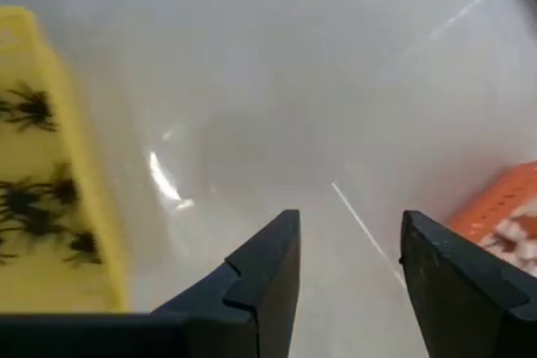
**Is the black spiders at x=9, y=186 left or right of the gripper, and by how much? Roughly is fine. Tell me briefly.**
19 centimeters left, roughly.

**Along the tool's pointing axis, how far past the tip is the black spiders at x=9, y=186? Roughly is fine. Tell me briefly.**
Looks like 11 centimeters.

